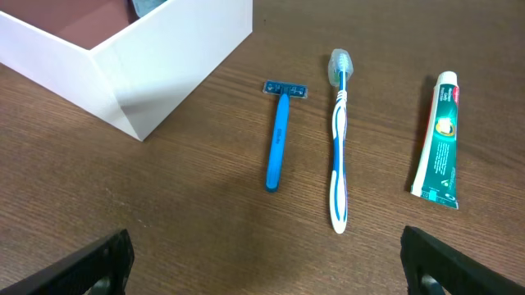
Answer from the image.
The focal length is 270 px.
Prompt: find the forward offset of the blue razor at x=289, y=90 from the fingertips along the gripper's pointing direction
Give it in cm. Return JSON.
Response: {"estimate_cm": 18.8}

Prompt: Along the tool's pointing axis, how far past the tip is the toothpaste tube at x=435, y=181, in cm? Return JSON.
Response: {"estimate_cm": 10.8}

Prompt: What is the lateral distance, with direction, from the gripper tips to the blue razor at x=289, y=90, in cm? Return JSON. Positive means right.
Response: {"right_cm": 2.7}

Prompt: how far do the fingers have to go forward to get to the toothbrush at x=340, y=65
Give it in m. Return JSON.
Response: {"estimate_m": 0.201}

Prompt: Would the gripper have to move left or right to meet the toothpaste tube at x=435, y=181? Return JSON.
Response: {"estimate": "right"}

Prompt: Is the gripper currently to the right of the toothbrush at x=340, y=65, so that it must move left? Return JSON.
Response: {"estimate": false}

